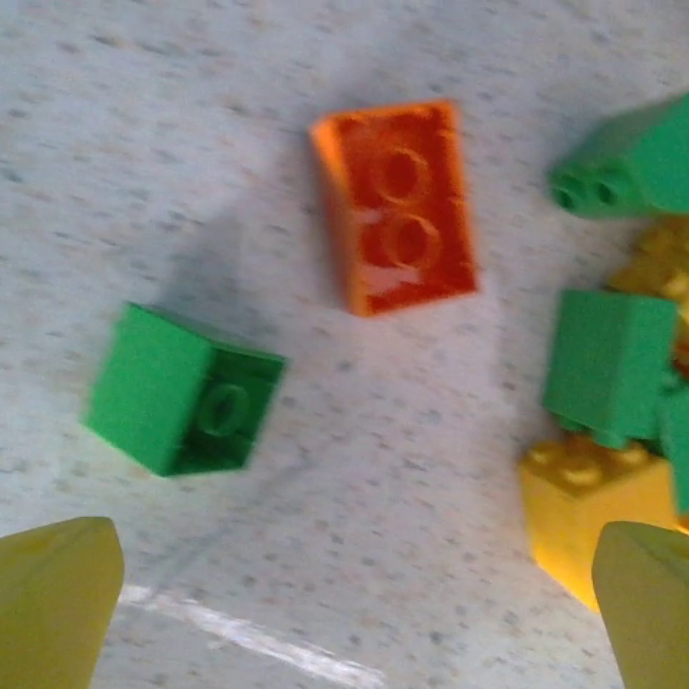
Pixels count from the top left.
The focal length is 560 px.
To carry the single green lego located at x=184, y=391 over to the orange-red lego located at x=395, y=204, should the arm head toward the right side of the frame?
Yes
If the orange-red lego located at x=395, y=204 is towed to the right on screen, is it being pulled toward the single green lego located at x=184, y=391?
No
